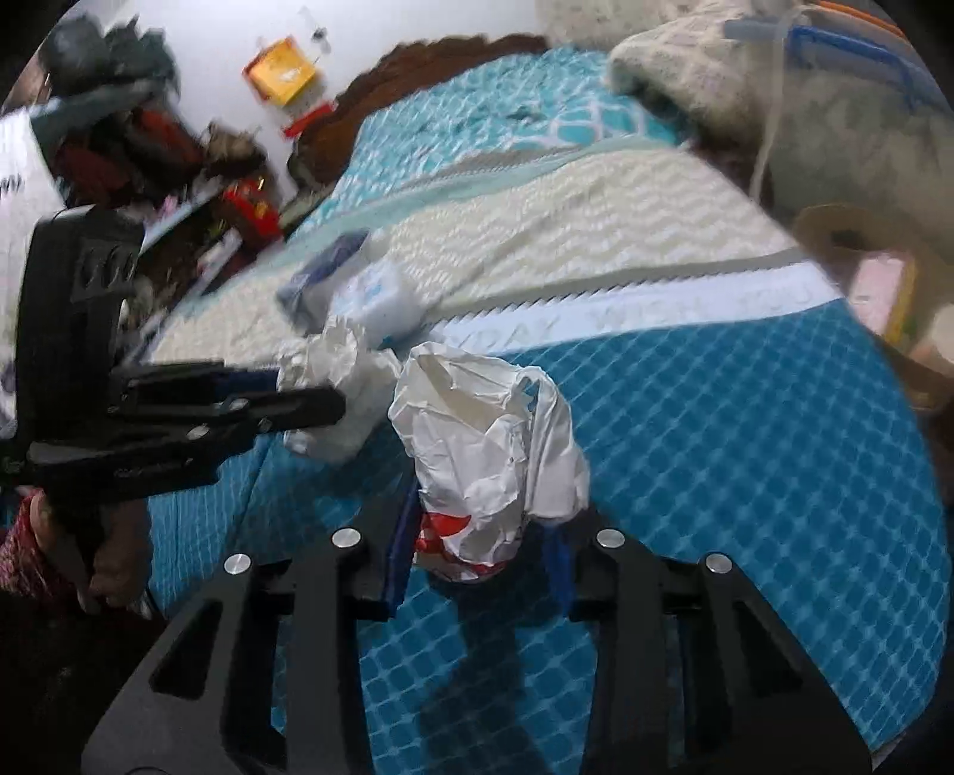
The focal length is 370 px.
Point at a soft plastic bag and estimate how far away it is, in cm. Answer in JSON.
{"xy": [483, 442], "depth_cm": 9.5}
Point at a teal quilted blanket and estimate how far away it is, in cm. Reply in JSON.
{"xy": [745, 453], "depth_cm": 11.6}
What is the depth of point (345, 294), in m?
0.258
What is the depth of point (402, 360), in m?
0.240
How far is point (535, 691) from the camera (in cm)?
9.1
